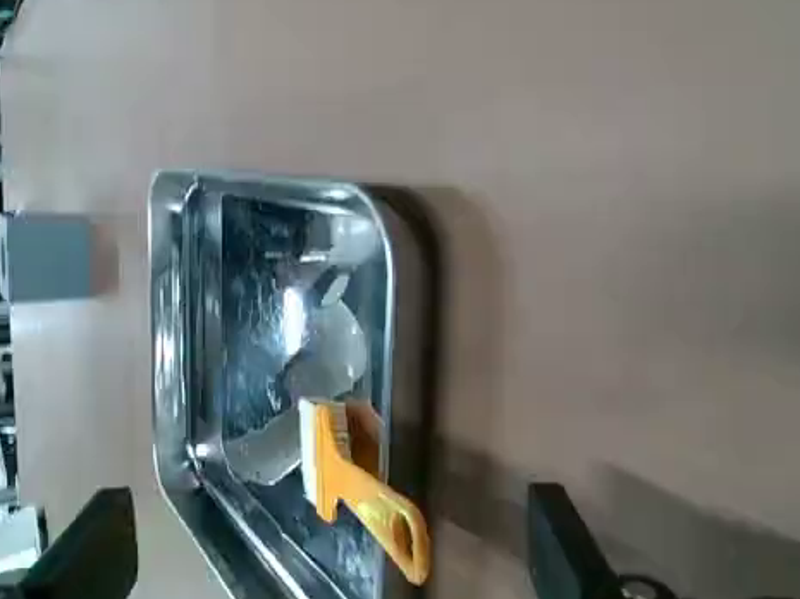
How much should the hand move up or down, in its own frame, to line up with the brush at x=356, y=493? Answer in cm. down by 2.8
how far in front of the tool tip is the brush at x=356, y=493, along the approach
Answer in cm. 5.5
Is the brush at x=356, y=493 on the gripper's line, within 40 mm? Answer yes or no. Yes
